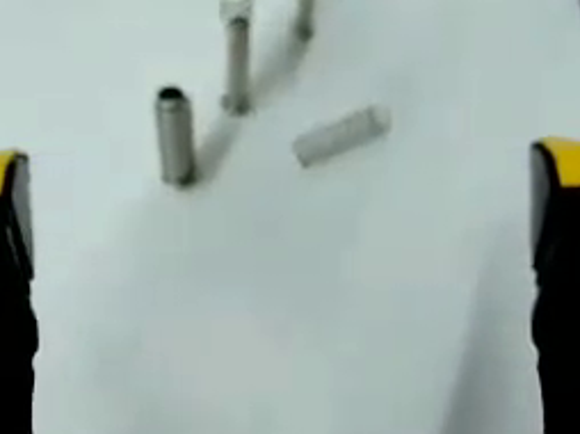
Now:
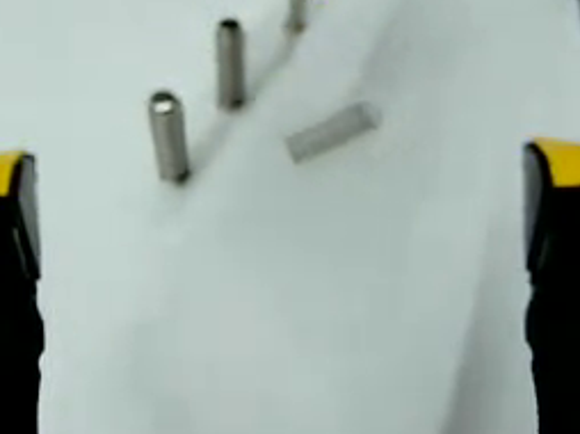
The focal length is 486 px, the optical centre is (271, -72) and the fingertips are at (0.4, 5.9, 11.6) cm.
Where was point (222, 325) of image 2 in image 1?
[227, 333]
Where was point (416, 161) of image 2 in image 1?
[423, 166]
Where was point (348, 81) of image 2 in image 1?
[357, 86]
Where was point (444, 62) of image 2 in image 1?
[452, 69]
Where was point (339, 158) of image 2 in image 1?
[346, 163]
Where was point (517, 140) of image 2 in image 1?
[525, 142]
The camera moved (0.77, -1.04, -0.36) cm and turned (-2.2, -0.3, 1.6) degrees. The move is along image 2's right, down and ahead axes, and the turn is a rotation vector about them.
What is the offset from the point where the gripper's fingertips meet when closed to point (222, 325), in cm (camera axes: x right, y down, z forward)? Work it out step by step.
Same point in image 1: (227, 333)
Lens distortion: too large to triangulate
Depth ≈ 14.7 cm
Right of the camera ≈ -2.0 cm
Down from the camera ≈ 16.0 cm
From the fingertips = (right, down, depth) - fingertips = (-2.0, 16.0, 14.7) - (0.4, 5.9, 11.6) = (-2.4, 10.1, 3.1) cm
If I closed now, would that point be between the fingertips? no
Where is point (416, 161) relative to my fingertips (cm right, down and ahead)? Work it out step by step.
Same point in image 1: (423, 166)
Lens distortion: too large to triangulate
Depth ≈ 22.8 cm
Right of the camera ≈ 7.7 cm
Down from the camera ≈ 12.3 cm
From the fingertips = (right, down, depth) - fingertips = (7.7, 12.3, 22.8) - (0.4, 5.9, 11.6) = (7.3, 6.4, 11.2) cm
If I closed now, would that point be between the fingertips? no
